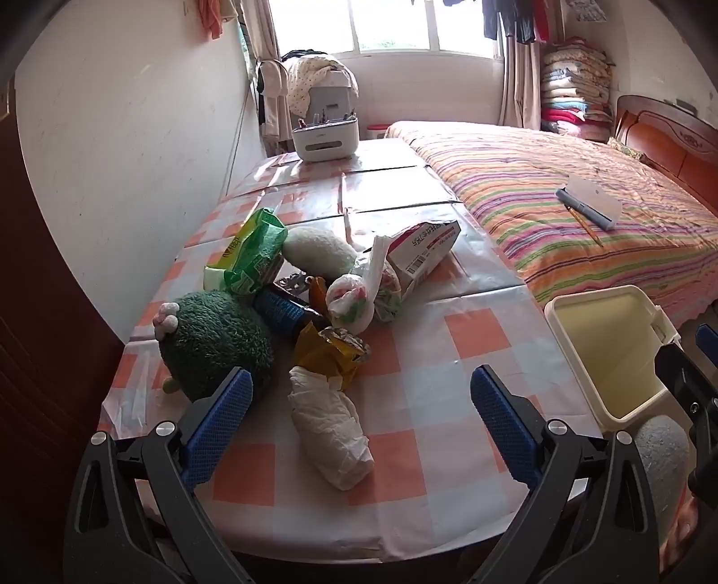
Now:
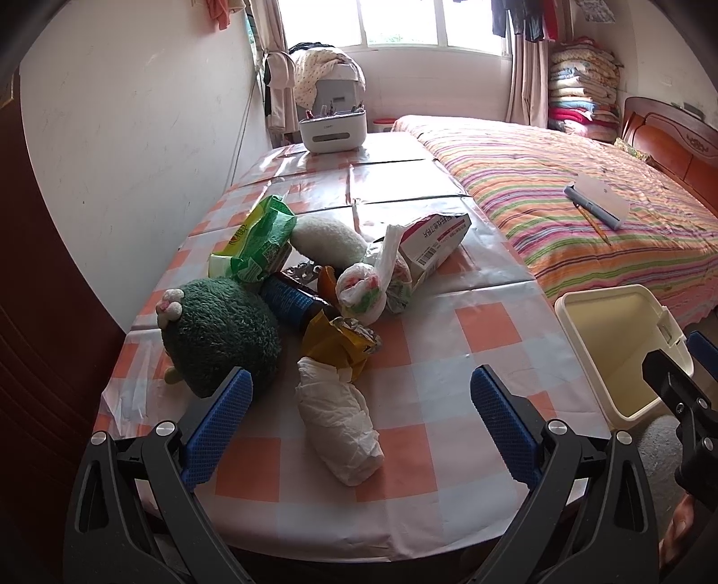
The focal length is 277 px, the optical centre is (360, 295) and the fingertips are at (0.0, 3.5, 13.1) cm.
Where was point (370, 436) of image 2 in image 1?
[360, 442]
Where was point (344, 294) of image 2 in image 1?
[333, 305]
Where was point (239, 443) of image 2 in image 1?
[235, 450]
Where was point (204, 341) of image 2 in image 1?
[199, 353]
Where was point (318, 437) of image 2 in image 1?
[310, 444]
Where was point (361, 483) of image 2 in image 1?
[352, 487]
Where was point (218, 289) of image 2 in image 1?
[212, 302]
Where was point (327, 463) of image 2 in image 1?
[320, 469]
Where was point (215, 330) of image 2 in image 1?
[210, 342]
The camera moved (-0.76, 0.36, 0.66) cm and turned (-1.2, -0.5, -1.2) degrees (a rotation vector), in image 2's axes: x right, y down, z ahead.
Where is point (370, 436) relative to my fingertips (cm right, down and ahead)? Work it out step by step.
Same point in image 1: (360, 442)
Lens distortion: too large to triangulate
Depth by eye ≈ 17.2 cm
Right of the camera ≈ 0.7 cm
Down from the camera ≈ 9.6 cm
Offset = (right, down, depth) − fingertips = (0.7, 9.6, 17.2) − (0.0, 3.5, 13.1) = (0.7, 6.1, 4.1) cm
Between the fingers? no
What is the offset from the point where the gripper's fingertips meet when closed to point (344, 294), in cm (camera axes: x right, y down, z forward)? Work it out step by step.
Same point in image 1: (333, 305)
Lens distortion: small
With the camera's turn undone = (333, 305) rotated by (1.2, 0.5, 1.2) degrees = (335, 299)
Disparity in x = 335 − 344 = -9 px, too small to triangulate
Depth by eye ≈ 21.1 cm
Right of the camera = (x − centre x) × depth / focal length = (344 − 360) × 21.1 / 277 = -1.2 cm
Down from the camera = (y − centre y) × depth / focal length = (294 − 295) × 21.1 / 277 = -0.1 cm
Offset = (right, down, depth) − fingertips = (-1.2, -0.1, 21.1) − (0.0, 3.5, 13.1) = (-1.2, -3.6, 8.0) cm
Between the fingers? no
